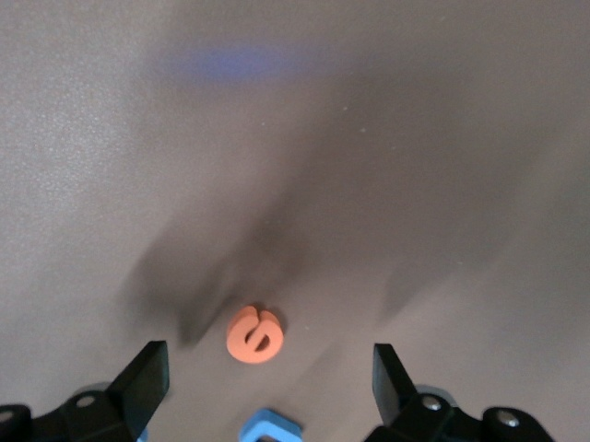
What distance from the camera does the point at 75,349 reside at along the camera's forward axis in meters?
0.157

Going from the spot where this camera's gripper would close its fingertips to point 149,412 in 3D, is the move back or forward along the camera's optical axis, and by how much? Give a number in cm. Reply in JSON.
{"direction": "back", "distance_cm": 3.4}

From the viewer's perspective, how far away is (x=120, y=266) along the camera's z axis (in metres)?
0.148

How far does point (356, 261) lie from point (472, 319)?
80 mm

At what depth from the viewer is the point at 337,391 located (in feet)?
0.635

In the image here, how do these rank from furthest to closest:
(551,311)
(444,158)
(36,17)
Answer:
(551,311) → (444,158) → (36,17)

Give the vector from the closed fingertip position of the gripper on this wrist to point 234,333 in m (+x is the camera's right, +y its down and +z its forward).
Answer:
(-0.017, -0.009, -0.003)

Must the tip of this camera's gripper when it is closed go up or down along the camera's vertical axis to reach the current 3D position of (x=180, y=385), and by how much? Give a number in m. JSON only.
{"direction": "down", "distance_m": 0.020}

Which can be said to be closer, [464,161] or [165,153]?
[165,153]

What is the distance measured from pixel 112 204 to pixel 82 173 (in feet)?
0.051

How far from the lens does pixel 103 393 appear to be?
0.111 m

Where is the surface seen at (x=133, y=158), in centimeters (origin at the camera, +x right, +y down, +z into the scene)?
(-6.2, -2.4, 13.5)

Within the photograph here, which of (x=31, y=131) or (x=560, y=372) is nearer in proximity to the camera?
(x=31, y=131)

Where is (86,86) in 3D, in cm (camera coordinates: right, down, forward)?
(-7.4, -4.8, 12.4)

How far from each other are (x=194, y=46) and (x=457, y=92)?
0.349 feet

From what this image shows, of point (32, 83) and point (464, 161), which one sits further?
point (464, 161)

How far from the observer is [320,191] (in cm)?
15.2

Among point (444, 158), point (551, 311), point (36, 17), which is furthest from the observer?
point (551, 311)

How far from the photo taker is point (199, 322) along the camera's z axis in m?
0.164

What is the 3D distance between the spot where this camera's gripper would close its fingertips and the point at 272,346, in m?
0.003

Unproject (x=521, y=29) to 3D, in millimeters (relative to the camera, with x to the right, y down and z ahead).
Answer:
(91, -79, 144)

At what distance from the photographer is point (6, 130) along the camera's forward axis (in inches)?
4.89

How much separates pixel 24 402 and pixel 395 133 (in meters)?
0.205

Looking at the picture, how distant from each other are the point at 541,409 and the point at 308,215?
0.212m

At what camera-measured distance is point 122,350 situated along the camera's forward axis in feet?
0.528

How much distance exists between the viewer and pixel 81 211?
0.451 feet

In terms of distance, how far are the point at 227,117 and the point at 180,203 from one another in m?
0.039
